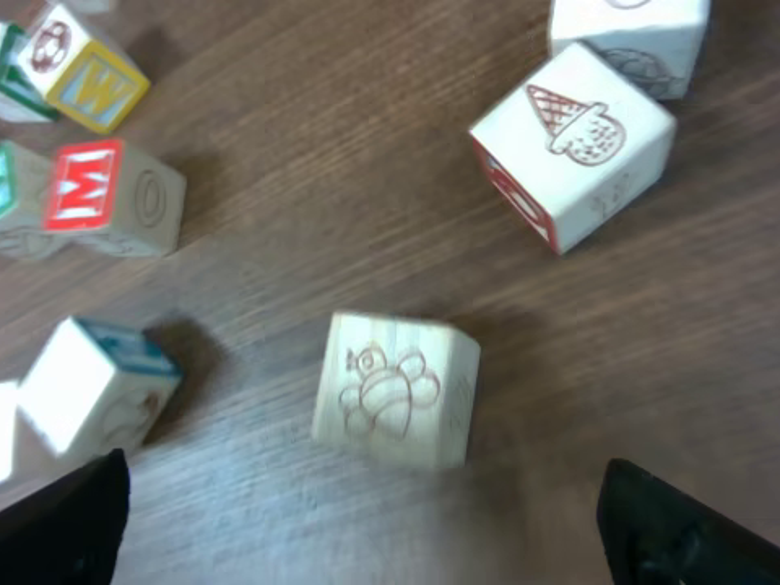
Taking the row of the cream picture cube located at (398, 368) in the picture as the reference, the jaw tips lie below it.
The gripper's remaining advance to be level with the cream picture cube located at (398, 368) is 3 centimeters.
